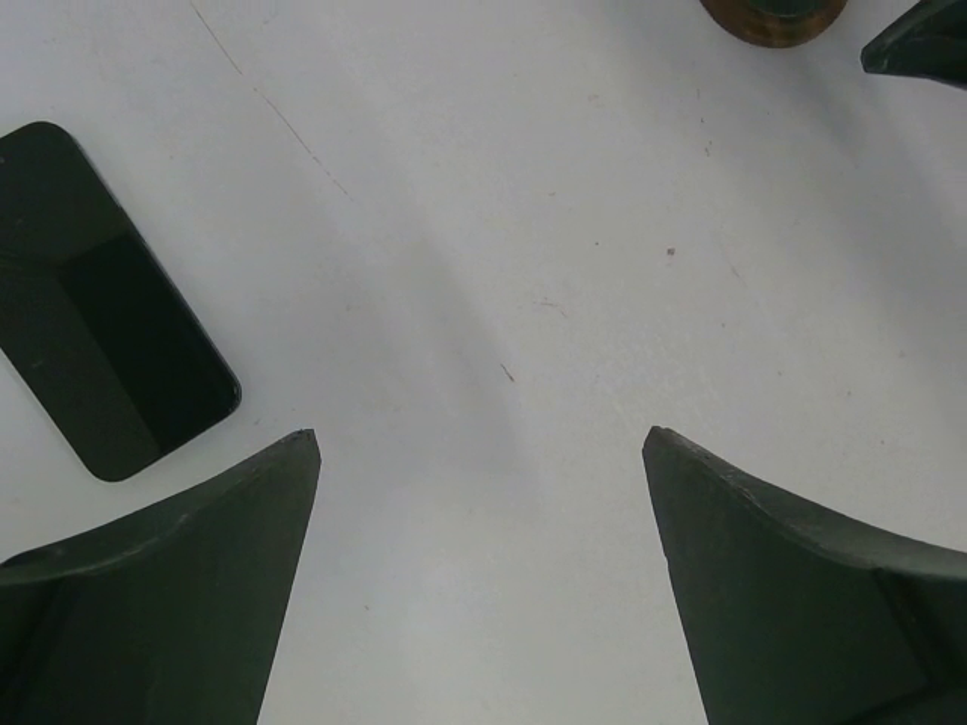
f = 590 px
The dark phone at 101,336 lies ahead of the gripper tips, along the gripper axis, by 89 mm.
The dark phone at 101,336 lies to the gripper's left.
